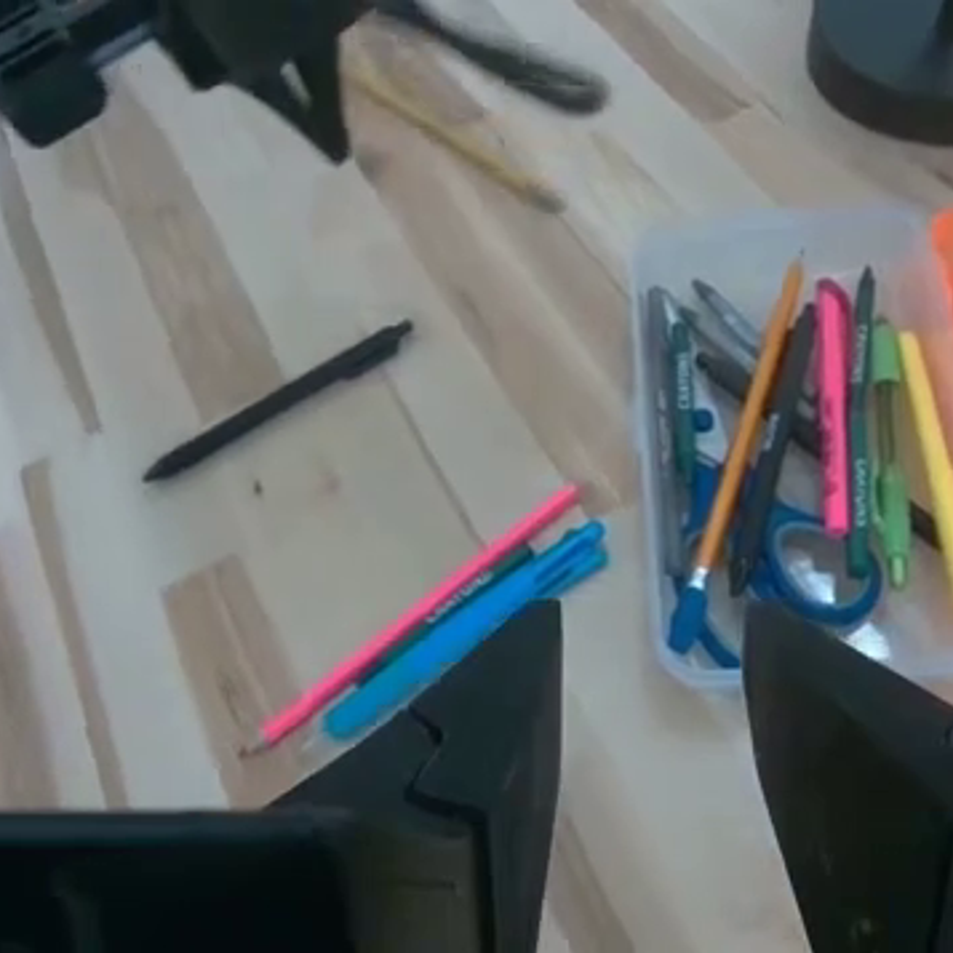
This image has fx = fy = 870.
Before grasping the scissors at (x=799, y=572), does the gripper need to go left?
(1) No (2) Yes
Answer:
1
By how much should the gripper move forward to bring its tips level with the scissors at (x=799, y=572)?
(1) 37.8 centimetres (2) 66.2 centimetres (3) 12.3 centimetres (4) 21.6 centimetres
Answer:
4
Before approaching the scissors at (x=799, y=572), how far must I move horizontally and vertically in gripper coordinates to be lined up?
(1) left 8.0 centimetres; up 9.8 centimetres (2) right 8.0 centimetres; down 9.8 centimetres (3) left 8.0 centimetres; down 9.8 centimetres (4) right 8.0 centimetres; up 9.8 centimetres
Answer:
2
